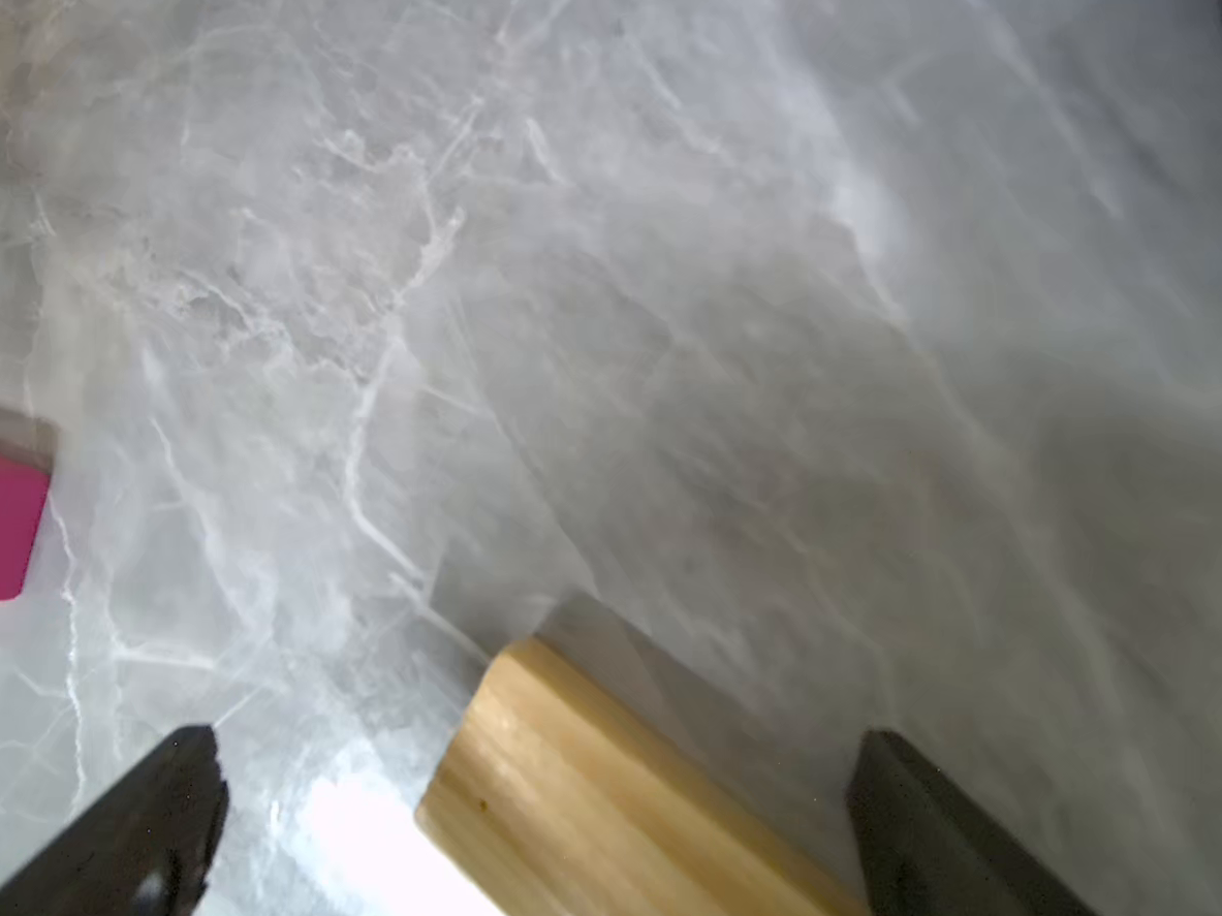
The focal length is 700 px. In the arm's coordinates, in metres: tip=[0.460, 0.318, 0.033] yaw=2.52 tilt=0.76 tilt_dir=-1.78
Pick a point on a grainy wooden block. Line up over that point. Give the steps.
Grainy wooden block: pixel (626, 853)
Spot straight below the gripper: (555, 760)
Gap right in the picture ≈ 0.011 m
Gap up in the picture ≈ -0.010 m
Picture right, in the arm's axes = (cos(yaw), sin(yaw)) = (cos(2.52), sin(2.52)) = (-0.813, 0.582)
Picture up, in the arm's axes = (-sin(yaw), cos(yaw)) = (-0.582, -0.813)
Move = gap right × picture right + gap up × picture up = 0.011 × (-0.813, 0.582) + (-0.010) × (-0.582, -0.813) = (-0.003, 0.015) m
Goal = tip + move = (0.460, 0.318) + (-0.003, 0.015) = (0.457, 0.333) m
Distance to move = √((-0.003)² + 0.015²) = 0.015 m
Lined up to begin with (within 0.02 m)? 0.015 < 0.02, so yes
